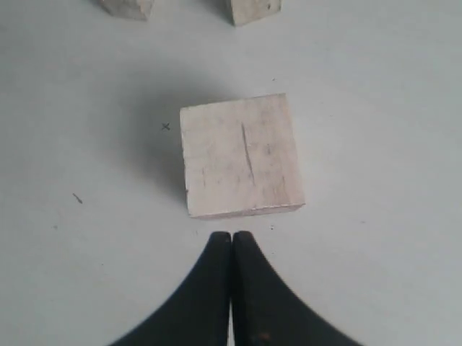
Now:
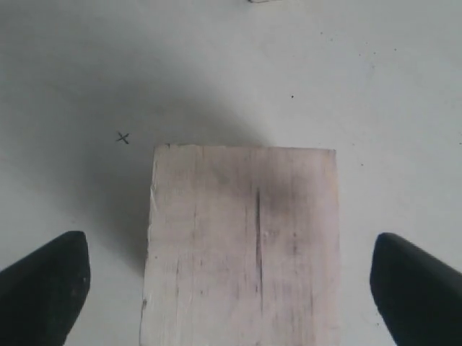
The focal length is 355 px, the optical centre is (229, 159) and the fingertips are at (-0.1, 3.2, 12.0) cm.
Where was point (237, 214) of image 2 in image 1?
[232, 137]
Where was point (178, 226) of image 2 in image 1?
[199, 149]
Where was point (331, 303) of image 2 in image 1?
[295, 178]
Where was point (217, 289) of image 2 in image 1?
[226, 179]
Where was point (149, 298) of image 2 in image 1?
[189, 188]
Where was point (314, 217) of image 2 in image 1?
[277, 132]
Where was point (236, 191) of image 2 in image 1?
[229, 125]
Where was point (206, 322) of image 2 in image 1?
[223, 197]
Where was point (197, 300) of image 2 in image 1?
[216, 186]
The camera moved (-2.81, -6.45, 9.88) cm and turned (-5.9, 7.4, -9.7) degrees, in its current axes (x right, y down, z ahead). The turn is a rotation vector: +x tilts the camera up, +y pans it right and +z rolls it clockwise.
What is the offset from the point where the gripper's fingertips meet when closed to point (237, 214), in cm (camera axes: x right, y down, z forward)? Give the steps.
In image 1: (232, 137)
Lens distortion: small
Without the rotation = (232, 137) rotated by (5.9, -7.4, 9.7) degrees = (193, 97)
Parallax in y = 97 - 214 = -117 px
Pixels from centre = 97 - 159 = -62 px
Depth = (focal length × move down - pixels from centre × move ahead) / parallax = (355 × (-6.45) - (-62) × 9.88) / (-117) = (-2289.75 - (-612.56)) / (-117) = -1677.19 / (-117) = 14.3 cm
Right of the camera = (x - centre x) × depth / focal length = (237 - 229) × 14.3 / 355 = 0.3 cm
Down from the camera = (y - centre y) × depth / focal length = (214 - 159) × 14.3 / 355 = 2.2 cm
Offset = (right, down, depth) - fingertips = (0.3, 2.2, 14.3) - (-0.1, 3.2, 12.0) = (0.4, -1.0, 2.3) cm
Is that point where the fingertips would close? no
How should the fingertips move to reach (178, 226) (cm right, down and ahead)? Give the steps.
In image 1: (199, 149)
Lens distortion: small
Without the rotation = (199, 149) rotated by (5.9, -7.4, 9.7) degrees = (157, 103)
Parallax in y = 103 - 226 = -123 px
Pixels from centre = 103 - 159 = -56 px
Depth = (focal length × move down - pixels from centre × move ahead) / parallax = (355 × (-6.45) - (-56) × 9.88) / (-123) = (-2289.75 - (-553.28)) / (-123) = -1736.47 / (-123) = 14.1 cm
Right of the camera = (x - centre x) × depth / focal length = (178 - 229) × 14.1 / 355 = -2.0 cm
Down from the camera = (y - centre y) × depth / focal length = (226 - 159) × 14.1 / 355 = 2.7 cm
Offset = (right, down, depth) - fingertips = (-2.0, 2.7, 14.1) - (-0.1, 3.2, 12.0) = (-1.9, -0.5, 2.1) cm
Is that point where the fingertips would close? no
